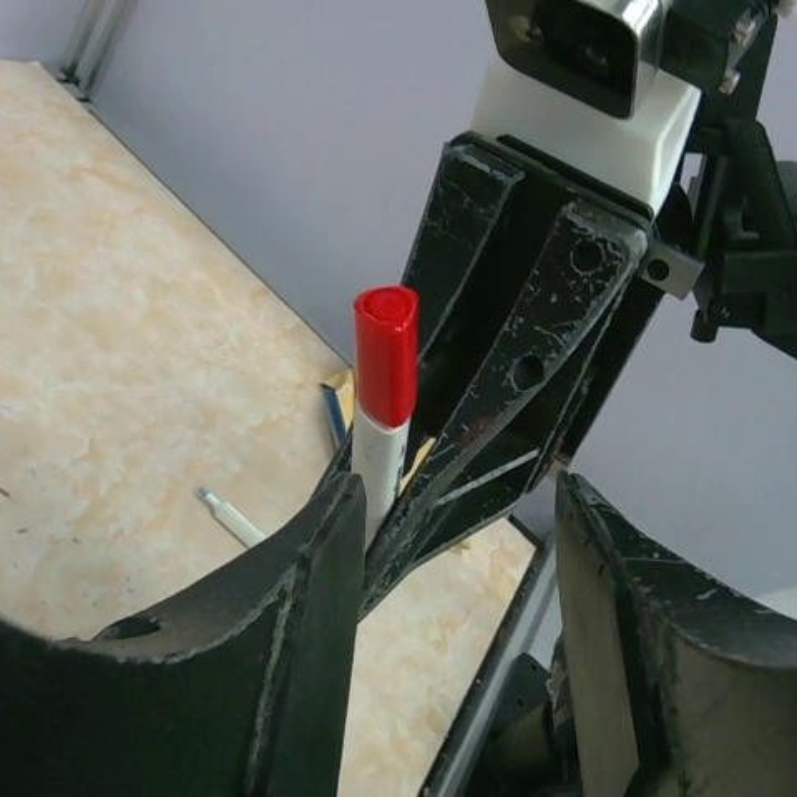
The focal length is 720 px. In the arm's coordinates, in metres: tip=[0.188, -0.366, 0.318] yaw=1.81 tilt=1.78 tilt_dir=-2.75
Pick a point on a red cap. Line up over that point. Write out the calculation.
Red cap: pixel (387, 306)
Going straight down, the gripper lands: below the image
Gap right in the image ≈ -0.033 m
Gap up in the image ≈ 0.011 m
Image right, in the arm's axes = (cos(yaw), sin(yaw)) = (cos(1.81), sin(1.81)) = (-0.237, 0.972)
Image up, in the arm's axes = (-sin(yaw), cos(yaw)) = (-0.972, -0.237)
Move = gap right × image right + gap up × image up = -0.033 × (-0.237, 0.972) + 0.011 × (-0.972, -0.237) = (-0.003, -0.035) m
New position = tip + move = (0.188, -0.366) + (-0.003, -0.035) = (0.185, -0.401) m
Distance to move = √((-0.003)² + (-0.035)²) = 0.035 m
Lined up already (within 0.02 m)? 0.035 ≥ 0.02, so no
